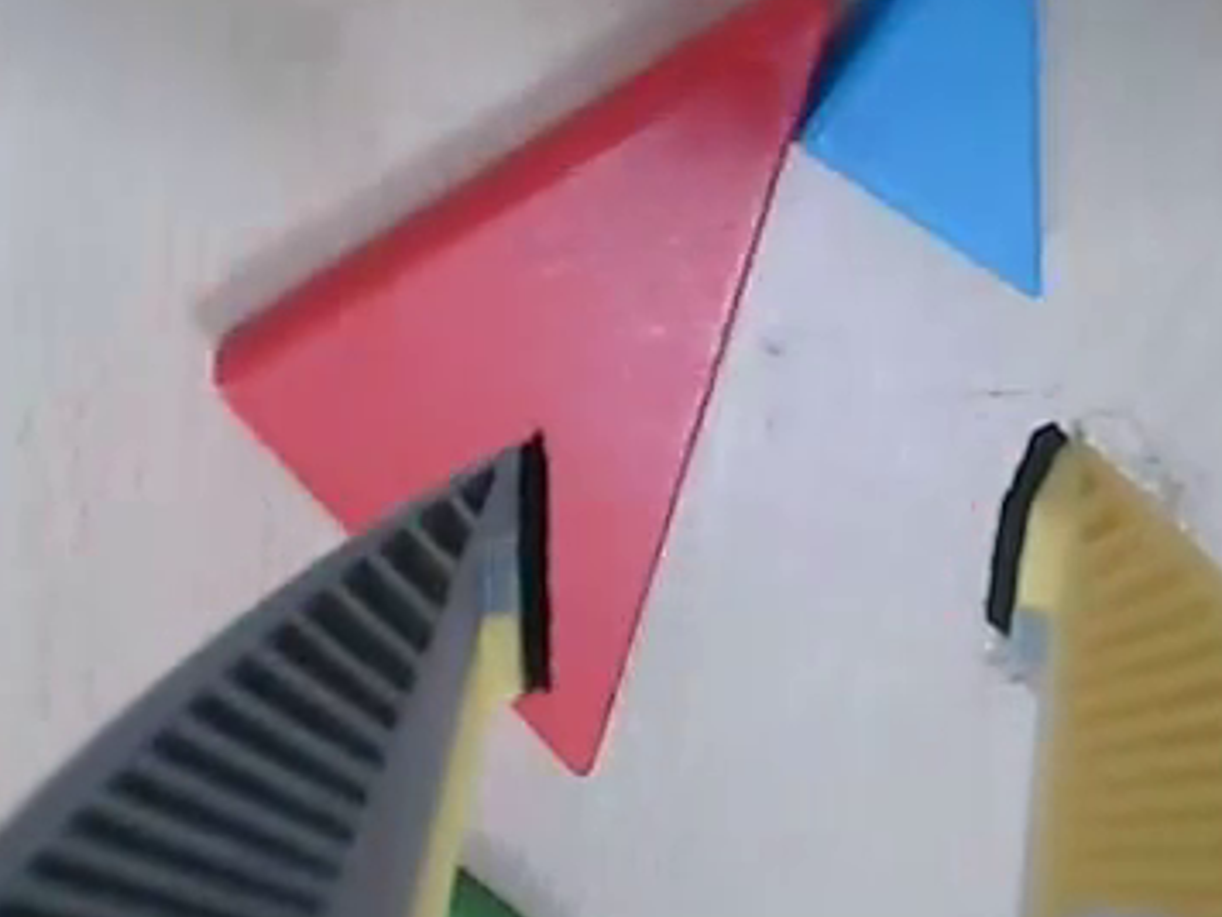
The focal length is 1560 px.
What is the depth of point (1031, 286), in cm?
16.4
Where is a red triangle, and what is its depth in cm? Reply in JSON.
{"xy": [550, 317], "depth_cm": 15.6}
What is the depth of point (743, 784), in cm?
19.8
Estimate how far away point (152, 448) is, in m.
0.165
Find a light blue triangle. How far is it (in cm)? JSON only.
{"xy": [949, 77], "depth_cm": 15.3}
